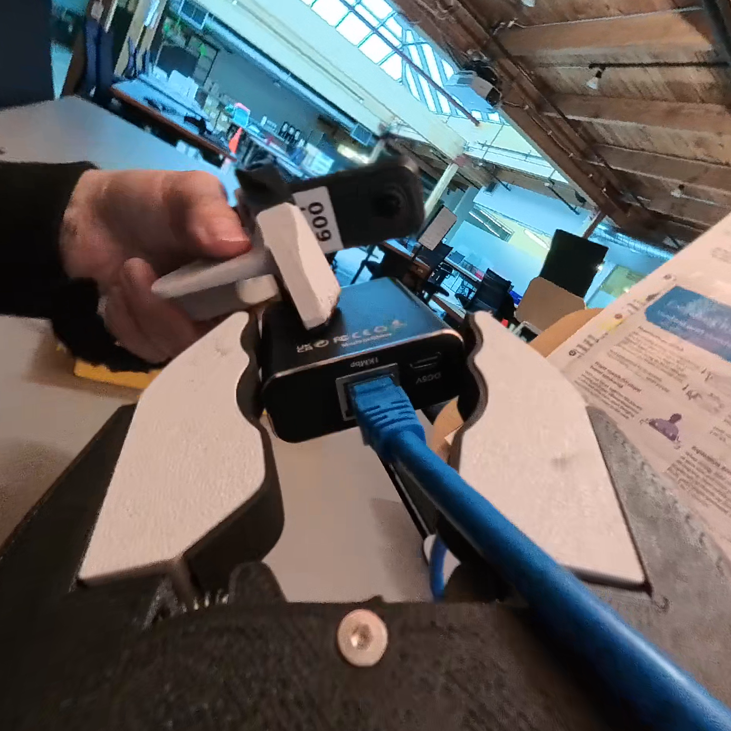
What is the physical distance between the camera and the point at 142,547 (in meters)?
0.065

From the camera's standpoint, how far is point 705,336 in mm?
369

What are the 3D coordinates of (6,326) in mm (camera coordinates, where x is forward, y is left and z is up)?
(365, 313, 35)

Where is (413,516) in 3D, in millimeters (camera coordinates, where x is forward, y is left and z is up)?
(475, -51, -162)

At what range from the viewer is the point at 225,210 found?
0.161 m

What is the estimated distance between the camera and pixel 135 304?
0.180 metres

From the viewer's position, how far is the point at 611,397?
372 millimetres

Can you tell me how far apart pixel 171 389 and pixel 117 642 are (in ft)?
0.165

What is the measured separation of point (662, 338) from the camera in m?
0.383

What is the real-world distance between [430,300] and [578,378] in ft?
13.879

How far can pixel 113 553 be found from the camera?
0.064 metres

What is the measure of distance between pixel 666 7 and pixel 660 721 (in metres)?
4.996

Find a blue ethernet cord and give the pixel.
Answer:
(474, 514)

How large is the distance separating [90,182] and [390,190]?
5.95 inches

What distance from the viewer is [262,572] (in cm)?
6.2
